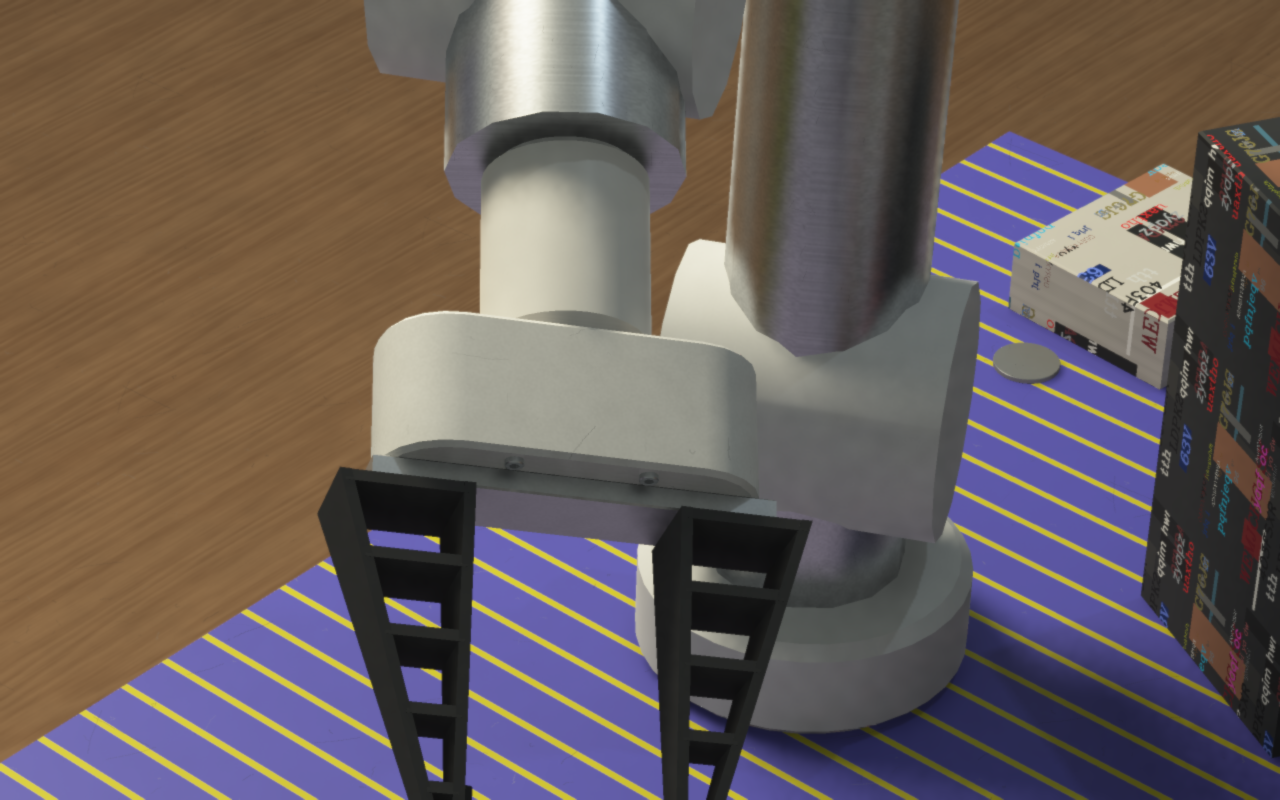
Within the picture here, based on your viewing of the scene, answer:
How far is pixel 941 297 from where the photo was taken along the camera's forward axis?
120.9cm

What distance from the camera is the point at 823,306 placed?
3.907 feet

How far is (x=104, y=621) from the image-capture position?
2463 millimetres

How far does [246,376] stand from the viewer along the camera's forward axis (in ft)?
8.823

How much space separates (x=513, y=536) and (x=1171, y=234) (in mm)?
280

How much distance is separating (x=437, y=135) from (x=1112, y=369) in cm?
157.7

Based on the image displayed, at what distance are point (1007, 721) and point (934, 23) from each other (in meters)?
0.232

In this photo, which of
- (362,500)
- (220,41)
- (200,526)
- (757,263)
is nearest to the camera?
(362,500)

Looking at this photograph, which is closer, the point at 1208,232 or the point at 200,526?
the point at 1208,232

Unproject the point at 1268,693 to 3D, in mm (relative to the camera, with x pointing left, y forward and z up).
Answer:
(-194, 1239, -90)

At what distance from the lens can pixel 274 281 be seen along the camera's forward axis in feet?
9.145

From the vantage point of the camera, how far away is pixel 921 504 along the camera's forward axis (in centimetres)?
120.4

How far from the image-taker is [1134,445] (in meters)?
1.386

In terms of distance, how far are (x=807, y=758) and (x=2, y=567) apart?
134.2 cm

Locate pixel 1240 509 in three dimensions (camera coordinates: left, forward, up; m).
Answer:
(-0.184, 1.234, -0.034)

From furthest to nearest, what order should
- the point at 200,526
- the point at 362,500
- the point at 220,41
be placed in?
the point at 220,41 → the point at 200,526 → the point at 362,500

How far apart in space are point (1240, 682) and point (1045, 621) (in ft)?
0.243

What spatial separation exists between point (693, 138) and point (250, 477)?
0.532 metres

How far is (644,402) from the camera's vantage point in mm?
990

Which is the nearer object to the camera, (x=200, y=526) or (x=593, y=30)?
(x=593, y=30)

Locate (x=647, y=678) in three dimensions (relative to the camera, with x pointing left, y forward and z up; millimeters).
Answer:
(-2, 1271, -88)

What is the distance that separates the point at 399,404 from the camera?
0.980m
